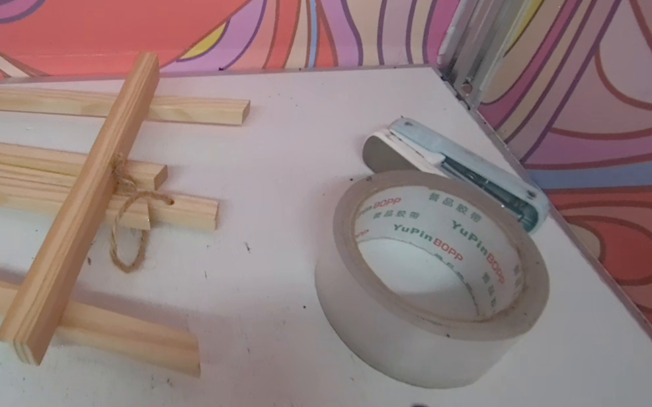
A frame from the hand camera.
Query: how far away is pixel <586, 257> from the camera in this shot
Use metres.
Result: 0.336 metres
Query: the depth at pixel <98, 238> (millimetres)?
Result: 254 millimetres
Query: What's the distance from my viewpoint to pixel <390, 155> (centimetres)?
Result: 33.1 centimetres
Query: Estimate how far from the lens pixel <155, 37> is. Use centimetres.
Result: 39.1 centimetres
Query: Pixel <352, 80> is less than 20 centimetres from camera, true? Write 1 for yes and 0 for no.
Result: 0
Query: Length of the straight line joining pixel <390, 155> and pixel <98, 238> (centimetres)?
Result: 20.3 centimetres
